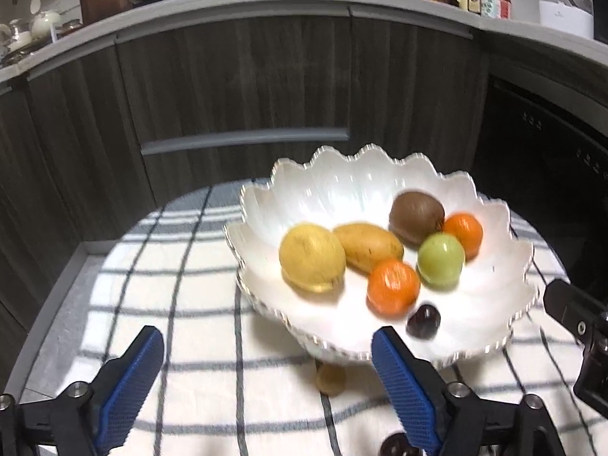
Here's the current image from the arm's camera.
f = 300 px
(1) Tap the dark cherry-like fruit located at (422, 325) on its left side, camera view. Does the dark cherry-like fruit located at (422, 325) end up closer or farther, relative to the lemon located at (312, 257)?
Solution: Farther
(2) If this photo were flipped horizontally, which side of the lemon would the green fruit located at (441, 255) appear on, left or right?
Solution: Left
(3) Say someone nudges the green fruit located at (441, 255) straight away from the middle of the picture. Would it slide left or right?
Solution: Right
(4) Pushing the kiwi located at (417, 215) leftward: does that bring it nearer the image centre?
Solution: Yes
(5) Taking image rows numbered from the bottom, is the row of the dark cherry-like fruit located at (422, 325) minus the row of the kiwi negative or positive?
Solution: Negative
